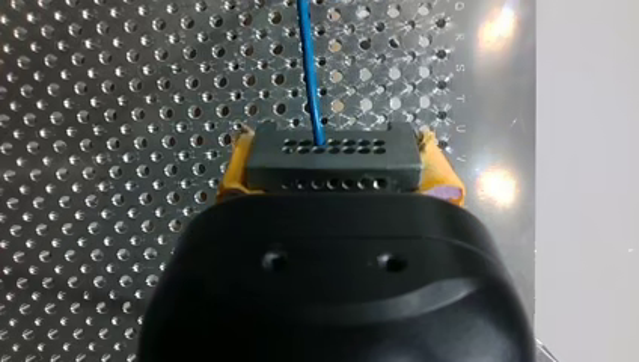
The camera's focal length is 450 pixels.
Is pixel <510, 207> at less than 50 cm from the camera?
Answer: yes
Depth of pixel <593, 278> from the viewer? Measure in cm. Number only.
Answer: 32.5
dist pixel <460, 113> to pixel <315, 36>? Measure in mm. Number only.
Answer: 111
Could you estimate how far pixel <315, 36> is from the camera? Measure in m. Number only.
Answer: 0.307
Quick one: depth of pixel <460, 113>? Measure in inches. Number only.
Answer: 12.1
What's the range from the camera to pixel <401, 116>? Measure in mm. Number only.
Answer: 309
